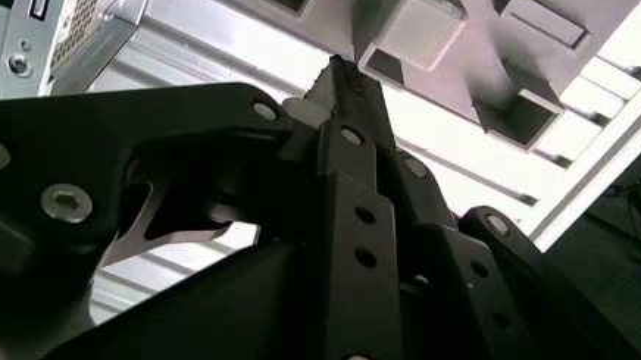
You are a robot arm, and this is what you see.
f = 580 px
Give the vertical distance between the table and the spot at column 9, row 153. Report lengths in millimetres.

295 mm.

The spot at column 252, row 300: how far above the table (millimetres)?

304 mm.

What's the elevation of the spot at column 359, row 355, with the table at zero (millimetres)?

314 mm.

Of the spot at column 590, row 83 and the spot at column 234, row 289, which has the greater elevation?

The spot at column 234, row 289.

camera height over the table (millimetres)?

358 mm.

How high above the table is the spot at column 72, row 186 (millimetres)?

297 mm.

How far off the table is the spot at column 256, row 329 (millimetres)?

309 mm.

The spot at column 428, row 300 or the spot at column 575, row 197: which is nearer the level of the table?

The spot at column 575, row 197.

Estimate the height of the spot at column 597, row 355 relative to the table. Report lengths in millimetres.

297 mm.

